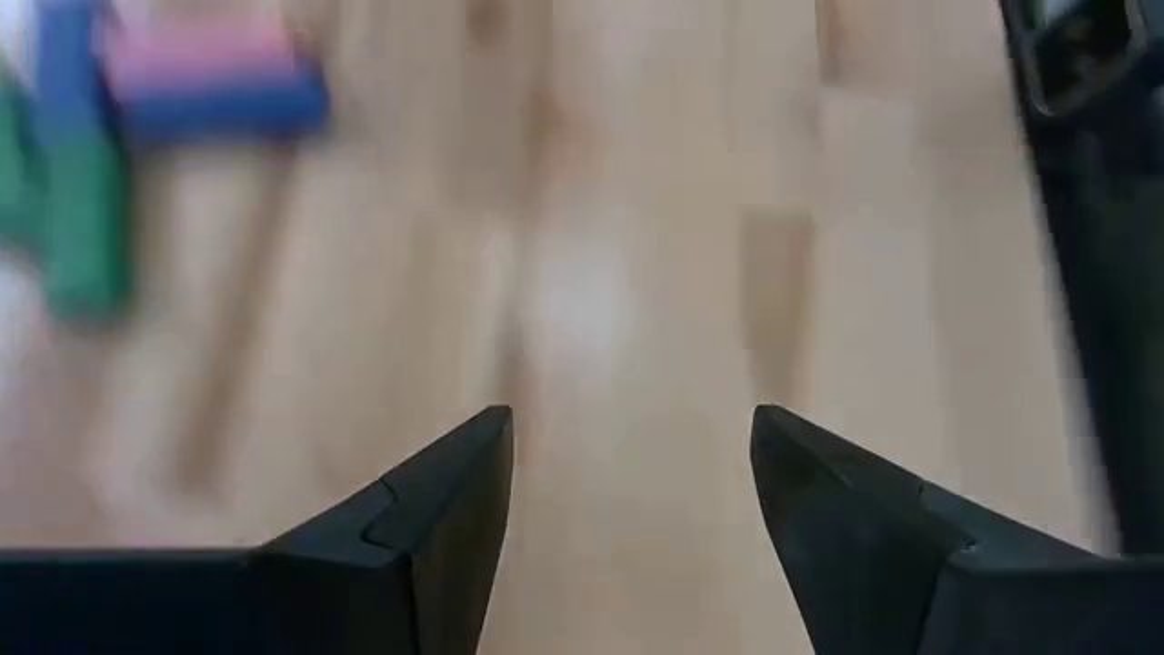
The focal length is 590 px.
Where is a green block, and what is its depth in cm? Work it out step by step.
Position in the image: (86, 261)
Edge pixels: (87, 135), (87, 319)
Apparent size = 319 - 135 = 184 px
Physical size ≈ 6.9 cm
Depth = focal length · physical size / apparent size = 590 · 6.9 / 184 = 22.1 cm
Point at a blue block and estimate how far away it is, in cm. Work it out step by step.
Position in the image: (251, 108)
Edge pixels: (120, 126), (328, 98)
Apparent size = √((328 - 120)² + (126 - 98)²) = 210 px
Physical size ≈ 7.8 cm
Depth = focal length · physical size / apparent size = 590 · 7.8 / 210 = 21.9 cm
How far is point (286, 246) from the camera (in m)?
0.224
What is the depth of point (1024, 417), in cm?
22.7
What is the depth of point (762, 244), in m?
0.241
